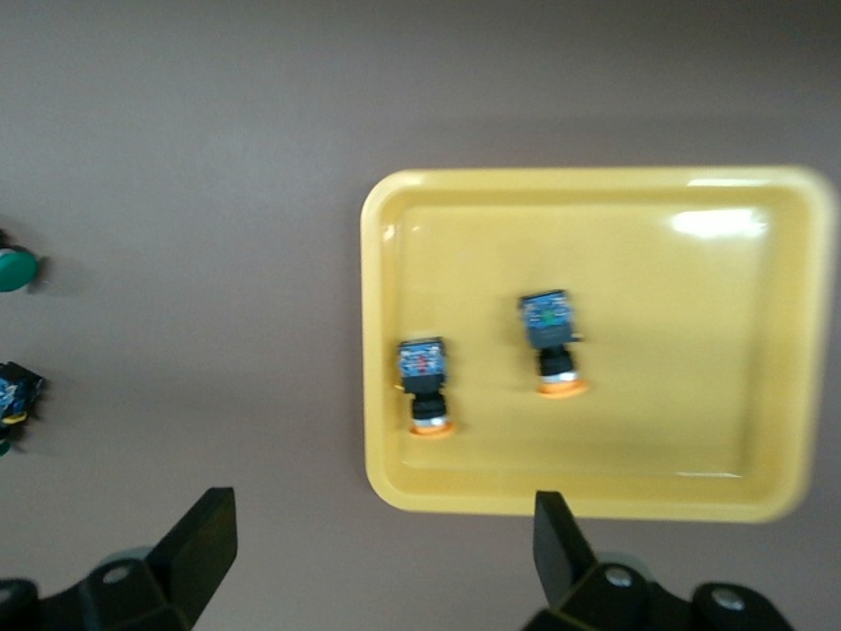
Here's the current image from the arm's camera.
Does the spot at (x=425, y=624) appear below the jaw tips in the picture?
yes
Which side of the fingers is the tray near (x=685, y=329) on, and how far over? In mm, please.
218 millimetres right
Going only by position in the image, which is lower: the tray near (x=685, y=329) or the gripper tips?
the gripper tips
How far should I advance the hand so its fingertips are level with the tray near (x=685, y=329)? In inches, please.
approx. 9.2 inches
